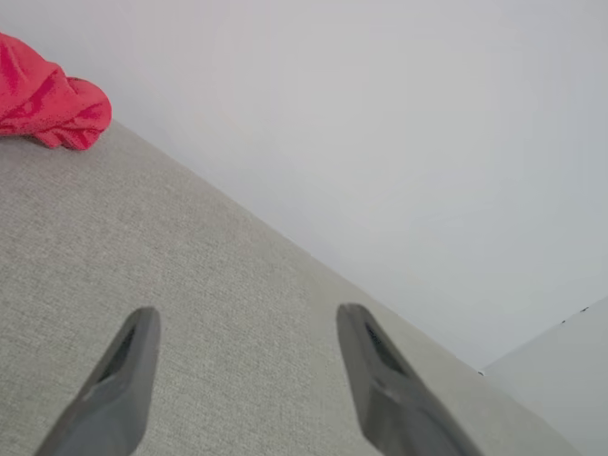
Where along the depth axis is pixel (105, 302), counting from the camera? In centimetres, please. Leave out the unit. 23.8
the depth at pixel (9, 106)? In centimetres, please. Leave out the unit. 25.2
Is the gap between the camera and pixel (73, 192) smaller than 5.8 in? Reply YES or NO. NO
